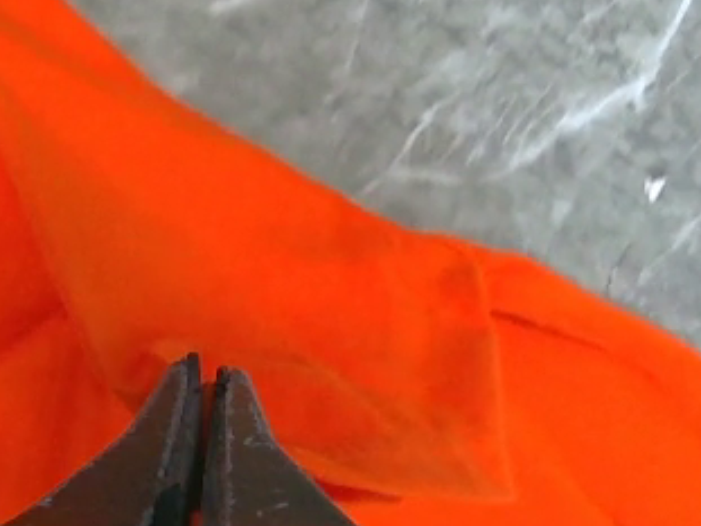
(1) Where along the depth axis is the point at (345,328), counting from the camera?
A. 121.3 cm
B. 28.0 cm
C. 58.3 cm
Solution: B.
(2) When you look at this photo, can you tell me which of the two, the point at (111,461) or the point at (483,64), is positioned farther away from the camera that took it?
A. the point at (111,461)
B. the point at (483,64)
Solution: B.
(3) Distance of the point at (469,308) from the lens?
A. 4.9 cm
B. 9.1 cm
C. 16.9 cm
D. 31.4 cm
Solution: D.
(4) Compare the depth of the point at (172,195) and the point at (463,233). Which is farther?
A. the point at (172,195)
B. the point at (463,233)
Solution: B.
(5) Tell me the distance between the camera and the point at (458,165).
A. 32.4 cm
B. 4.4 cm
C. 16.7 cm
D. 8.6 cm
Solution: A.
